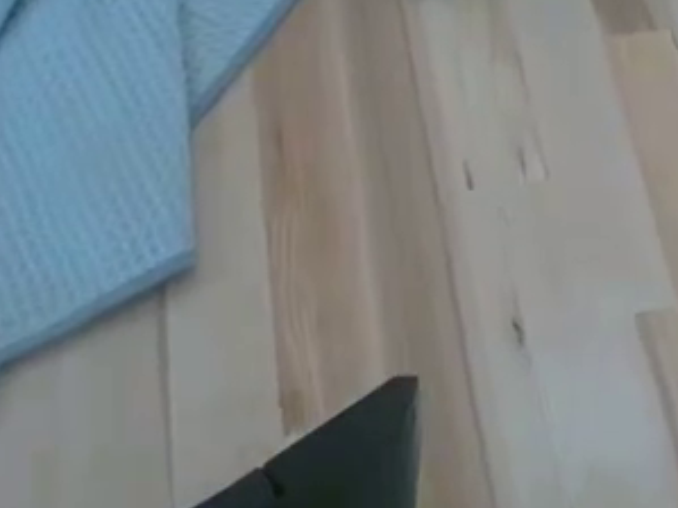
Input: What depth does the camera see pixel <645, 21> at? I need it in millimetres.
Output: 363 millimetres.
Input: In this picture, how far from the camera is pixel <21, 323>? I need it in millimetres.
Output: 333 millimetres.
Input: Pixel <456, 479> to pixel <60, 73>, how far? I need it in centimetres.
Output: 26.0 centimetres.
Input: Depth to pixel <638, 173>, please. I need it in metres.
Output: 0.330 metres.
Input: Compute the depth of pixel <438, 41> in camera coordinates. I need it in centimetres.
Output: 37.1 centimetres.
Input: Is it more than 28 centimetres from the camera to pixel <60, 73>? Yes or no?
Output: Yes.
